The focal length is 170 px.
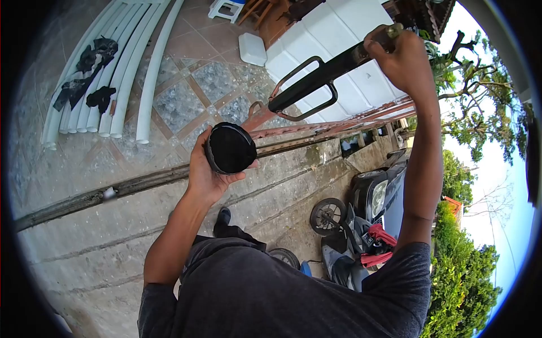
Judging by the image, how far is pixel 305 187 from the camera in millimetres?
1967

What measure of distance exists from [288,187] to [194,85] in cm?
133.0

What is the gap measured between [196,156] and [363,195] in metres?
2.382

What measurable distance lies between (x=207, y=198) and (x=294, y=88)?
0.310 m

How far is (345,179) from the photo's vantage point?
8.440 ft

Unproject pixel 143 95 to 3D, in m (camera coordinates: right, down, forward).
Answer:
(-0.820, -0.431, 0.804)

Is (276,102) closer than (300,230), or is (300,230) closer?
(276,102)

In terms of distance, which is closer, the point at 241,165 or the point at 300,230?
the point at 241,165

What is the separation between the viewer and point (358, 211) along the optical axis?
2.069m

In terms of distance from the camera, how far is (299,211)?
6.272ft

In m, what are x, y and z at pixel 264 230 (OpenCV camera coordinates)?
(-0.092, 0.653, 1.599)

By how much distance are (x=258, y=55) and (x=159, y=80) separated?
0.906m

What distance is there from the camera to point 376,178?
2286 mm

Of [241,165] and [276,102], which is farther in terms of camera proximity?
[276,102]

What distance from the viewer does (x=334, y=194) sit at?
2288 millimetres

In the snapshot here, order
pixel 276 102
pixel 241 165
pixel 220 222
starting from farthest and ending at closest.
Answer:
1. pixel 220 222
2. pixel 276 102
3. pixel 241 165

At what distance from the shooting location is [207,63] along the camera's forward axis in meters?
1.189

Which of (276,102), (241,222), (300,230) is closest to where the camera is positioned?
(276,102)

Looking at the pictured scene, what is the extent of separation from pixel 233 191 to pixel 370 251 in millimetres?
1308

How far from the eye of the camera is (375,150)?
332.9 cm

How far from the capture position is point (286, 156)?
182.3 centimetres

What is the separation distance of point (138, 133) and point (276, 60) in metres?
1.295

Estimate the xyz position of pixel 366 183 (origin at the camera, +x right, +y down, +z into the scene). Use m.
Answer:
(1.374, 0.304, 2.309)
